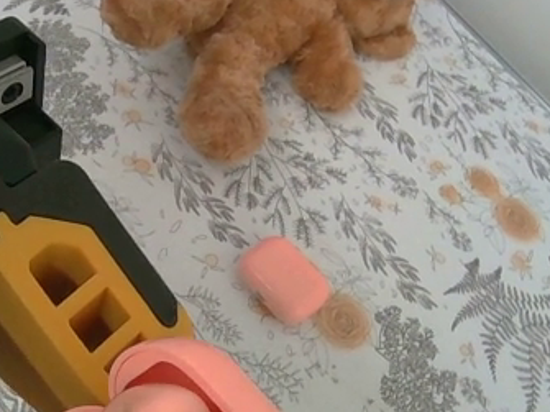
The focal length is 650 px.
closest to lens, the surface at x=94, y=202 or the open charging case at x=237, y=407	the open charging case at x=237, y=407
the open charging case at x=237, y=407 / the surface at x=488, y=45 distance	651 mm
measured depth of the surface at x=283, y=317	427 mm
the surface at x=488, y=45 camera range	683 mm
closer to viewer the surface at x=240, y=179 vs the surface at x=184, y=330	the surface at x=184, y=330
the surface at x=316, y=337 to the surface at x=41, y=192 depth separation	321 mm
